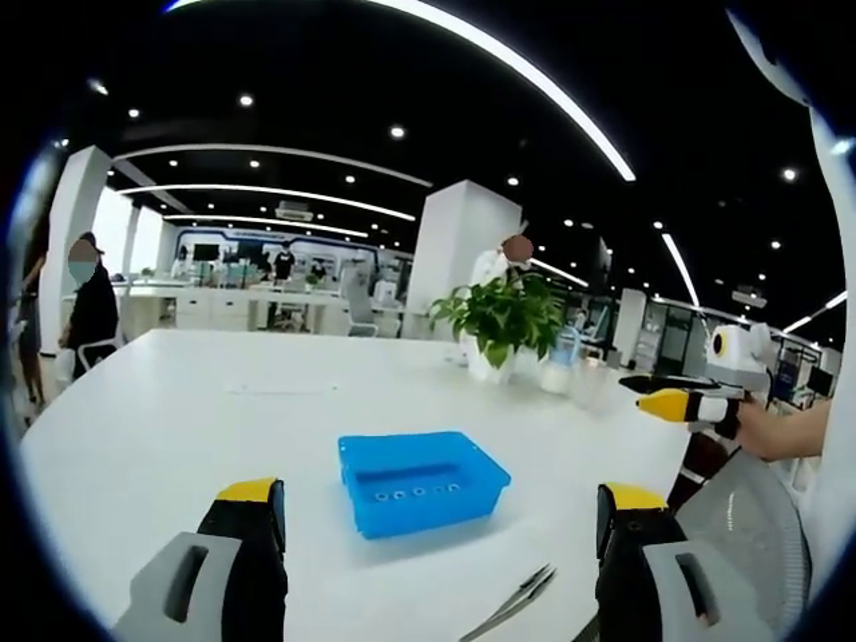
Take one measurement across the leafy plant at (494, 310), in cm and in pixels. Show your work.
True span ≈ 22.0 cm
Edge pixels: (489, 283), (505, 359)
Apparent span = √((505 − 489)² + (359 − 283)²) = 78 px
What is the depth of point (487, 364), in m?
0.822
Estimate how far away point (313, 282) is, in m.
4.548
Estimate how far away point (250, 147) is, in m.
2.217
